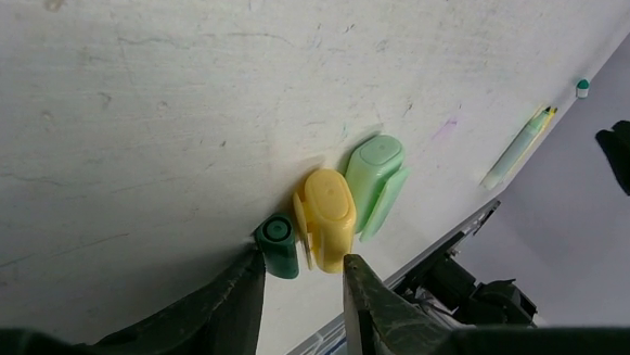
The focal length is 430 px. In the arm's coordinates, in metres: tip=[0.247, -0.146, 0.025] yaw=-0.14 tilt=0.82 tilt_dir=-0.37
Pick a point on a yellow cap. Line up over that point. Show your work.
Yellow cap: pixel (323, 204)
Going straight down, the gripper lands at: (301, 262)
Error right in the picture ≈ 0.012 m
Error up in the picture ≈ 0.025 m
Picture right, in the arm's axes = (cos(yaw), sin(yaw)) = (cos(-0.14), sin(-0.14)) = (0.990, -0.140)
Picture up, in the arm's axes = (-sin(yaw), cos(yaw)) = (0.140, 0.990)
Move = error right · picture right + error up · picture up = 0.012 · (0.990, -0.140) + 0.025 · (0.140, 0.990) = (0.015, 0.023) m
Goal = tip + move = (0.247, -0.146) + (0.015, 0.023) = (0.262, -0.123) m
Distance to move = √(0.015² + 0.023²) = 0.027 m
Lined up already (within 0.02 m)? 0.027 ≥ 0.02, so no
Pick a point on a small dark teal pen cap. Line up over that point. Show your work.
Small dark teal pen cap: pixel (275, 237)
Going straight down, the gripper lands at: (301, 262)
Error right in the picture ≈ -0.003 m
Error up in the picture ≈ 0.014 m
Picture right, in the arm's axes = (cos(yaw), sin(yaw)) = (cos(-0.14), sin(-0.14)) = (0.990, -0.140)
Picture up, in the arm's axes = (-sin(yaw), cos(yaw)) = (0.140, 0.990)
Move = error right · picture right + error up · picture up = -0.003 · (0.990, -0.140) + 0.014 · (0.140, 0.990) = (-0.001, 0.014) m
Goal = tip + move = (0.247, -0.146) + (-0.001, 0.014) = (0.246, -0.132) m
Distance to move = √((-0.001)² + 0.014²) = 0.014 m
Lined up already (within 0.02 m)? 0.014 < 0.02, so yes
